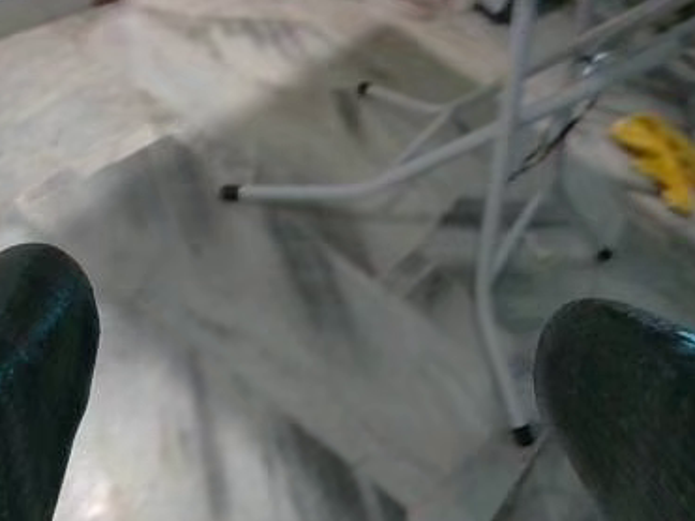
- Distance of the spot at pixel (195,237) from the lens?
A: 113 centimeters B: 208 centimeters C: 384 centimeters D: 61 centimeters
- A
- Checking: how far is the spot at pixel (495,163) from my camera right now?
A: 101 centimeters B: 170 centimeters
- A
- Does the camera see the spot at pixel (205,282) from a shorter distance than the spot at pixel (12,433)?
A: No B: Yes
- A
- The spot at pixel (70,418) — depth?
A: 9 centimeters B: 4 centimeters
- A
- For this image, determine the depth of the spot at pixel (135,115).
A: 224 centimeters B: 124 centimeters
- B
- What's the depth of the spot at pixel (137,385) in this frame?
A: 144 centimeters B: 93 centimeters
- B
